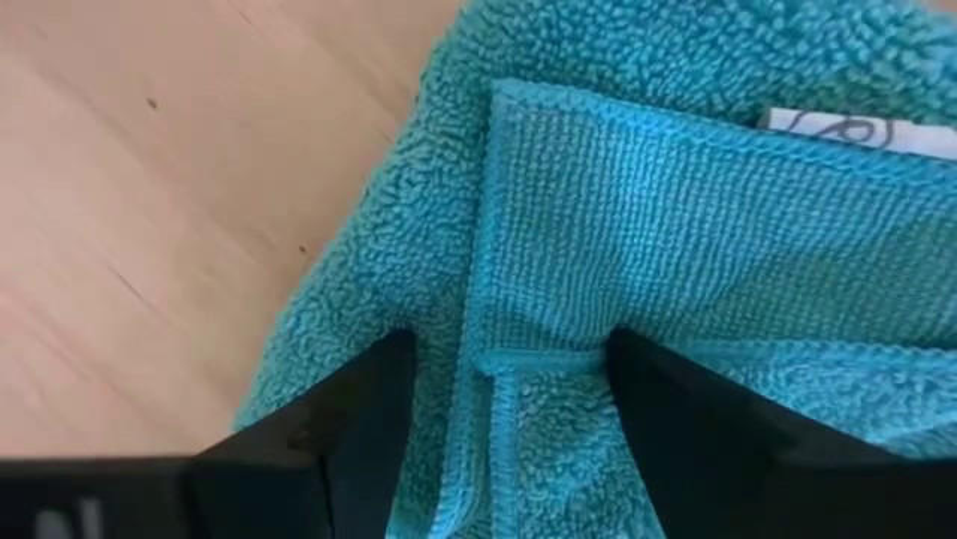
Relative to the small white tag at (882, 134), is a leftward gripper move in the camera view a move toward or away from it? away from
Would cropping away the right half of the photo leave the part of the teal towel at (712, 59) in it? no
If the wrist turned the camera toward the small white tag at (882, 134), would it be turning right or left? right
